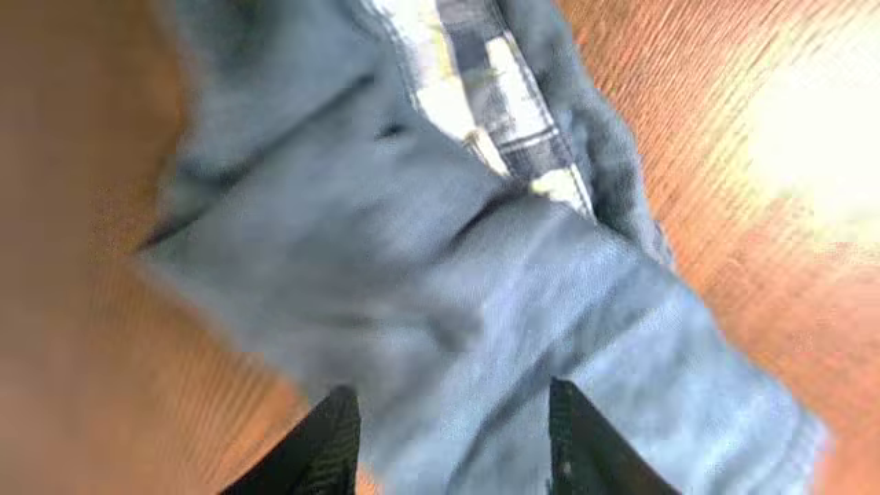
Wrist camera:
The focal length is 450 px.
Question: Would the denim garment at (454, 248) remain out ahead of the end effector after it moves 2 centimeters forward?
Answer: yes

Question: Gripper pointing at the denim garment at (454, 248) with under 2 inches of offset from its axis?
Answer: yes

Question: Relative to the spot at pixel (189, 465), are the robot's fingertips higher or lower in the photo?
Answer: higher

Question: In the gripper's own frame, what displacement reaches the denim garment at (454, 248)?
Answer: right: 0.5 centimeters; up: 2.2 centimeters; forward: 3.3 centimeters

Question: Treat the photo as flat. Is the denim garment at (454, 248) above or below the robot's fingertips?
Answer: above

